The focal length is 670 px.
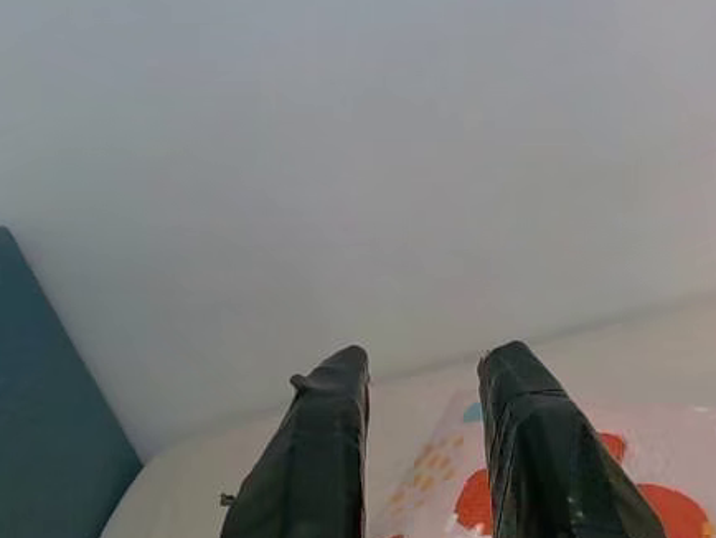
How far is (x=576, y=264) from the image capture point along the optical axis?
3.049 feet

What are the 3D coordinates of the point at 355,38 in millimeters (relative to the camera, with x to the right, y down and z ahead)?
(-3, -289, 849)

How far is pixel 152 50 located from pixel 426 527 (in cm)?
67.6

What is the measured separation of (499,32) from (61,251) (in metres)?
0.668

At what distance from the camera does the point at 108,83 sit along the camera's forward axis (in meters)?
0.875

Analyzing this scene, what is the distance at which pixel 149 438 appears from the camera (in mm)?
1059

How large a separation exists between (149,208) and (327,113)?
281 mm

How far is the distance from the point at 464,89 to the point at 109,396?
696 millimetres

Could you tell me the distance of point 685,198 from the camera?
0.893 metres

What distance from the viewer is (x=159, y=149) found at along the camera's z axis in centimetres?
89.9

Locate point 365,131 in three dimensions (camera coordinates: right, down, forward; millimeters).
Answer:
(10, -180, 881)

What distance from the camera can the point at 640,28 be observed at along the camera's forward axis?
2.729 ft

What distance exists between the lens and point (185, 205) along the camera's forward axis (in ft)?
3.030

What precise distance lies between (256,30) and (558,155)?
42.0 centimetres

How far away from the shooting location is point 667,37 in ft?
2.739

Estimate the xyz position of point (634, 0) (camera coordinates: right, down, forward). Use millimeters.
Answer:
(338, -327, 823)

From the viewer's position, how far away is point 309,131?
0.884m

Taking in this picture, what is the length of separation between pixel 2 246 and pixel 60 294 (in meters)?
0.106
